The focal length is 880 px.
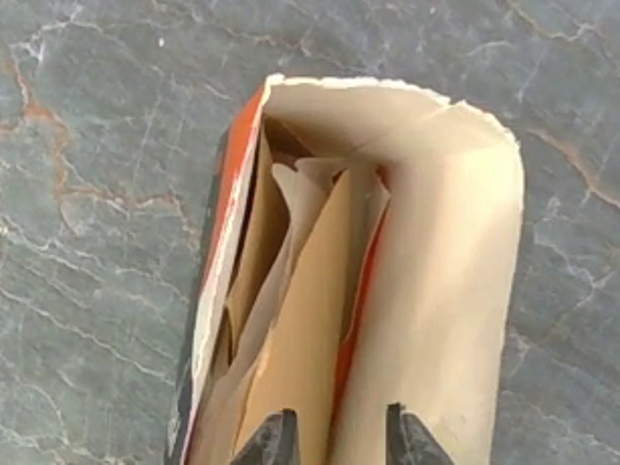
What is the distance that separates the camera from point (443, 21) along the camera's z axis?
0.309 meters

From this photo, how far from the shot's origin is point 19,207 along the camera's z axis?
0.289 meters

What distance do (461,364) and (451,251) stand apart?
0.078 ft

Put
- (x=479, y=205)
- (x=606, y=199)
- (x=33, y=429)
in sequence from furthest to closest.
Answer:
(x=606, y=199), (x=33, y=429), (x=479, y=205)

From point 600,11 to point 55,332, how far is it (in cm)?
22.1

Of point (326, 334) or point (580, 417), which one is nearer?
point (326, 334)

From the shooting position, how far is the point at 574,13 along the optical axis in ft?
1.037

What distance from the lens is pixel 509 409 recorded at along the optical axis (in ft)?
1.045

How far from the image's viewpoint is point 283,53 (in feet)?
0.987

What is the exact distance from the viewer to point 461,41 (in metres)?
0.310

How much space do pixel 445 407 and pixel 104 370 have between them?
0.506ft

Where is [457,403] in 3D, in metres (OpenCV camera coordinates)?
(0.031, 0.035, 0.177)

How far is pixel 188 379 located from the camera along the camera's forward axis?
27.7cm

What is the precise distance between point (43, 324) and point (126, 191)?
0.052 m

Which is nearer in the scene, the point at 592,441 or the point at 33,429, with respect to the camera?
the point at 33,429

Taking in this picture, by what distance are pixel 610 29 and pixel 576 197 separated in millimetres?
61

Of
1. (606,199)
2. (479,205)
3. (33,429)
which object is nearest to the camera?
(479,205)

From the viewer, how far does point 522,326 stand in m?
0.318

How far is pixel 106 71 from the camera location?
29.2 centimetres

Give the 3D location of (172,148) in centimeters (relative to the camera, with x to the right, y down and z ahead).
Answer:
(-4.5, -2.7, 29.6)

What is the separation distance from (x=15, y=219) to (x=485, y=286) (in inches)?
6.76

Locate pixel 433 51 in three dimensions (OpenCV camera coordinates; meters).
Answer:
(0.043, -0.062, 0.309)

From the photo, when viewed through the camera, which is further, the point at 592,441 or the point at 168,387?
the point at 592,441
